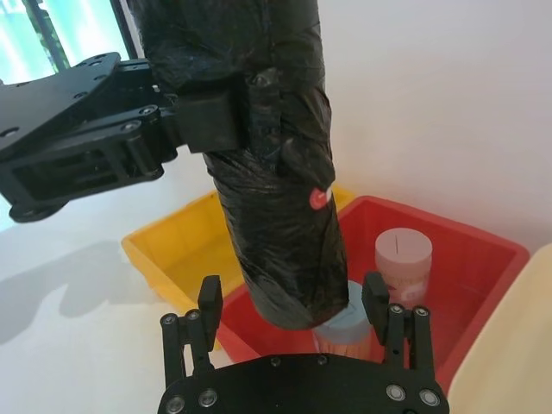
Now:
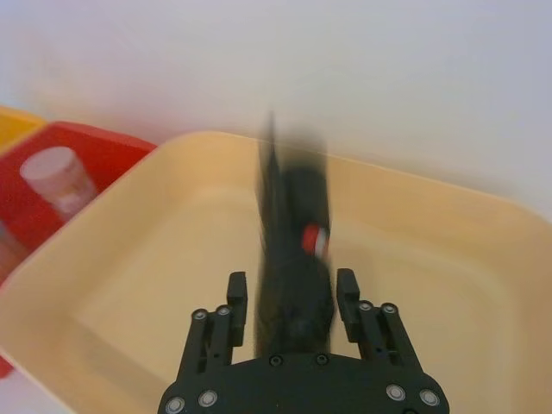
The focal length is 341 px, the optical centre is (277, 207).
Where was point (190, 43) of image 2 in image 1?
[530, 131]
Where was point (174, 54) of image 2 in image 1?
[492, 140]
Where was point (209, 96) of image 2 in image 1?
[523, 187]
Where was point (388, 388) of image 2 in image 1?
on the gripper
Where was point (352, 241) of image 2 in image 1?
out of view
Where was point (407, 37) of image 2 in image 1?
out of view
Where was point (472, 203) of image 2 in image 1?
out of view
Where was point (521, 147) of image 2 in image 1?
out of view
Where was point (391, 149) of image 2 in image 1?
out of view
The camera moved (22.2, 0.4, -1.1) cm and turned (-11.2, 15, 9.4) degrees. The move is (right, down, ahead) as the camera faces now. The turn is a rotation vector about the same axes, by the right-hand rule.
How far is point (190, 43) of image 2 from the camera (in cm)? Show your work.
Same point in image 1: (530, 131)
Lens distortion: small
Without the rotation = (530, 131) rotated by (11.2, -15, -9.4) degrees = (405, 41)
Parallax in x = 405 − 190 = 215 px
Pixels from centre = 405 − 277 = 128 px
Depth = (focal length × move right − pixels from centre × move ahead) ÷ parallax = (341 × 22.2 − 128 × (-1.1)) ÷ 215 = (7570.2 − (-140.8)) ÷ 215 = 7711 ÷ 215 = 35.9 cm
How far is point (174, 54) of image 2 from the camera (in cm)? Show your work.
Same point in image 1: (492, 140)
Lens distortion: small
Without the rotation = (492, 140) rotated by (11.2, -15, -9.4) degrees = (375, 53)
Parallax in x = 375 − 174 = 201 px
Pixels from centre = 375 − 277 = 98 px
Depth = (focal length × move right − pixels from centre × move ahead) ÷ parallax = (341 × 22.2 − 98 × (-1.1)) ÷ 201 = (7570.2 − (-107.8)) ÷ 201 = 7678 ÷ 201 = 38.2 cm
